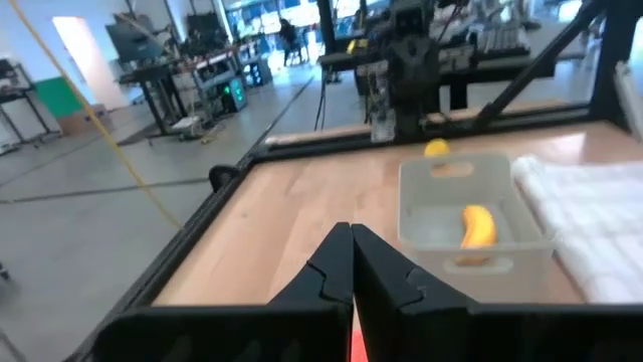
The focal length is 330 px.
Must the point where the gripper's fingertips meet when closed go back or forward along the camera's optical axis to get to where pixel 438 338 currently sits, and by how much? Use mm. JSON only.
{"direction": "back", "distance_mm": 64}

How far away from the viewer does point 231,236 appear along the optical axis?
523 mm

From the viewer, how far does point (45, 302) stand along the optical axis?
1.876 meters

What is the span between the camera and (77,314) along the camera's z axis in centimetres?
172.5

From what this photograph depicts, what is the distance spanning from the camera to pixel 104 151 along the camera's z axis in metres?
4.498

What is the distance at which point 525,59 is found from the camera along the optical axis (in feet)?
2.814

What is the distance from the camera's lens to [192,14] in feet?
14.143

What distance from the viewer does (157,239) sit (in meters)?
2.219

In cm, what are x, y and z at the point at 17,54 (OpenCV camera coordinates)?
(-445.3, -188.0, 468.9)

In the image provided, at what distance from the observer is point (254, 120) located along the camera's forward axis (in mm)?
4200

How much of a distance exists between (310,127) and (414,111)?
2865mm

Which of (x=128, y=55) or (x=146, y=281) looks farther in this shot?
(x=128, y=55)

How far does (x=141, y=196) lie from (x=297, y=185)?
2793 mm

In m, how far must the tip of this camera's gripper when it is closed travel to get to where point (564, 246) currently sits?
0.337

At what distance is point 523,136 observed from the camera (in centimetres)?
62.0

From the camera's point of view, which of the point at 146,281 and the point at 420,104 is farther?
the point at 420,104

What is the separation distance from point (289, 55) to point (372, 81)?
507.8 cm

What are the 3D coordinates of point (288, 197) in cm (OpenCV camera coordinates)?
(-6.5, 2.4, 59.6)

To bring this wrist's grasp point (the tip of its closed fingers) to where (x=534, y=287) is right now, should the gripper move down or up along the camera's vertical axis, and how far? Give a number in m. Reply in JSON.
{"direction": "down", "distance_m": 0.076}

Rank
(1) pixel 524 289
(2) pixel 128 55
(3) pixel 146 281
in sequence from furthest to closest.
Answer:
1. (2) pixel 128 55
2. (3) pixel 146 281
3. (1) pixel 524 289

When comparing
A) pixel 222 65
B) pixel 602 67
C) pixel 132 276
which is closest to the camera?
pixel 602 67

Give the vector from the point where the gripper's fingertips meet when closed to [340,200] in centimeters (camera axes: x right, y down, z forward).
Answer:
(1.7, 0.8, 44.4)

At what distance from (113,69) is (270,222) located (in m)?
5.975

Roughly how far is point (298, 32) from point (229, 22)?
3.417 feet

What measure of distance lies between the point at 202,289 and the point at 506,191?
0.415 meters

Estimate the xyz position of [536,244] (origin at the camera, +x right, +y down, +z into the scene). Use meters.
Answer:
(0.181, 0.052, 0.276)

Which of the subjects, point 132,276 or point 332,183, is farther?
point 132,276
